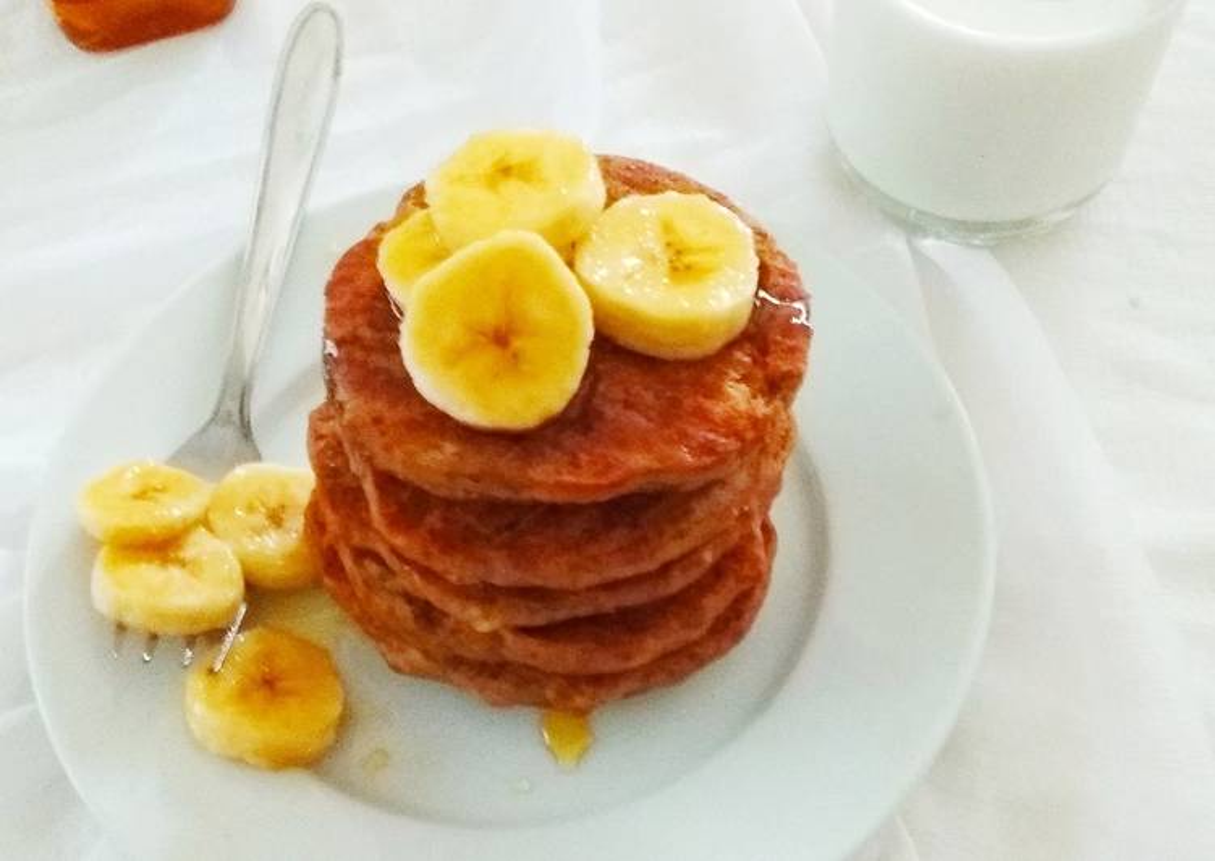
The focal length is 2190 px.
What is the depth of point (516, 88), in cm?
58.3
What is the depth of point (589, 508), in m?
0.40
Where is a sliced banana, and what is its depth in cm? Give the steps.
Pixel: (499, 334)
Endpoints: (461, 421), (539, 237)
Apparent size = √((539 − 461)² + (421 − 237)²) = 200 px
Actual size ≈ 3.5 cm
Distance = focal length × actual size / apparent size = 2190 × 3.5 / 200 = 38.3 cm
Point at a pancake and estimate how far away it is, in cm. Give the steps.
Pixel: (612, 395)
Endpoints: (330, 395), (801, 376)
Apparent size = √((801 − 330)² + (395 − 376)²) = 471 px
Actual size ≈ 8.6 cm
Distance = focal length × actual size / apparent size = 2190 × 8.6 / 471 = 40.0 cm
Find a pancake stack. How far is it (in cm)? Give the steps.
Pixel: (555, 497)
Endpoints: (317, 541), (788, 453)
Apparent size = √((788 − 317)² + (541 − 453)²) = 479 px
Actual size ≈ 8.9 cm
Distance = focal length × actual size / apparent size = 2190 × 8.9 / 479 = 40.7 cm
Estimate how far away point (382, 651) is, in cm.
42.7
